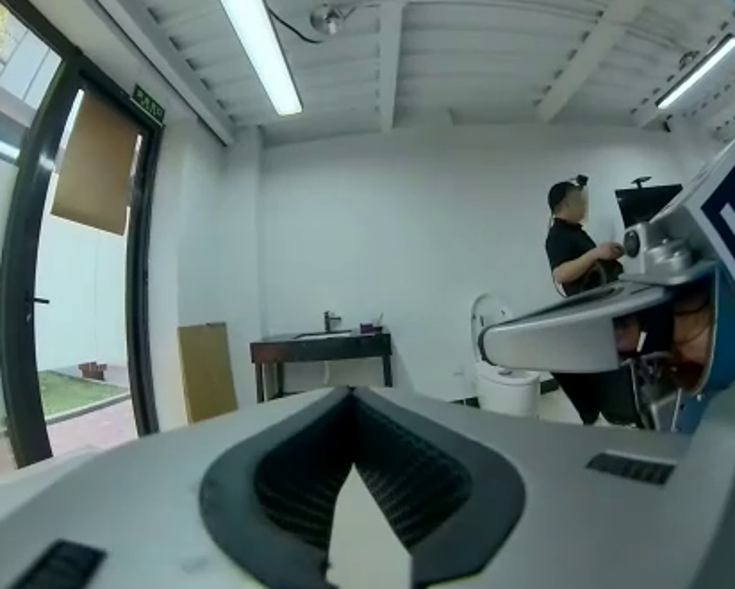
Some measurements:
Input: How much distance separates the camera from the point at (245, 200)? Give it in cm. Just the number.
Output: 222
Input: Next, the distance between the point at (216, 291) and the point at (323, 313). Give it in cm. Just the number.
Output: 95
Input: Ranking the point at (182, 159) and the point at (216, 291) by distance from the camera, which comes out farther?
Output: point at (216, 291)
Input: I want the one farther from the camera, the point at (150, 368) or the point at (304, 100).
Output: point at (304, 100)
